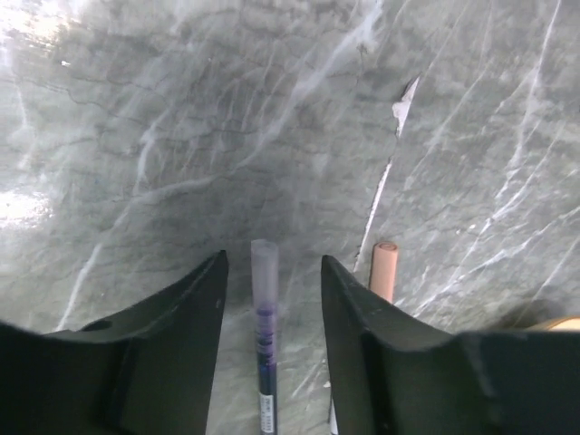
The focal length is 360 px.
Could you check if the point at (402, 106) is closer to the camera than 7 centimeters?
nope
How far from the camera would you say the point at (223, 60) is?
12.6 centimeters
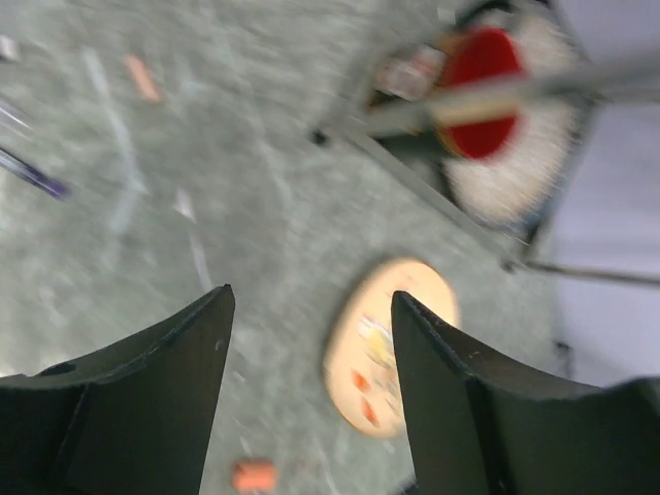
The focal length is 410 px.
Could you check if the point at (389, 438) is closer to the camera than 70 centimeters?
yep
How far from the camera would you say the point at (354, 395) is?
44.1 centimeters
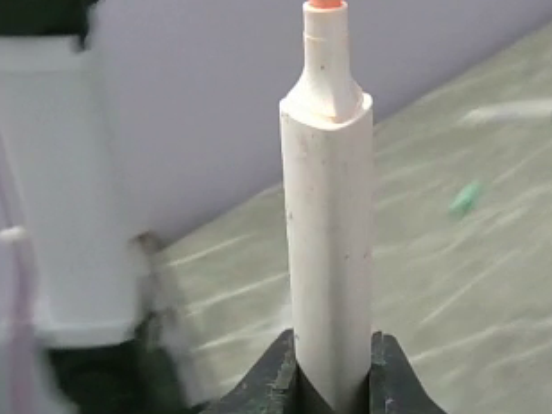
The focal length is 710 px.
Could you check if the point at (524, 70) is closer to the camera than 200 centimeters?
yep
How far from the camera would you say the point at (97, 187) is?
39.5 centimeters
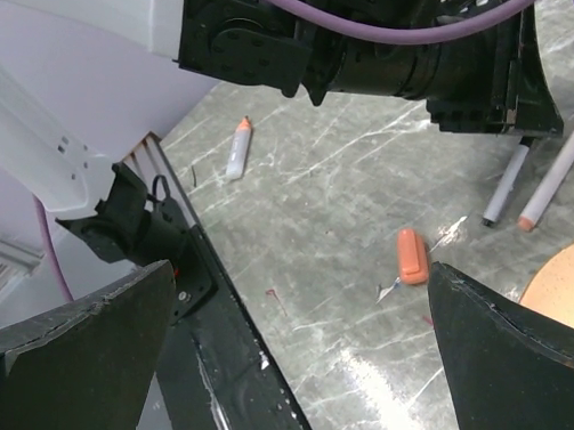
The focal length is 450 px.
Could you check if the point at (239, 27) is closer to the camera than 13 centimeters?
nope
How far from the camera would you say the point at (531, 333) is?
8.2 centimeters
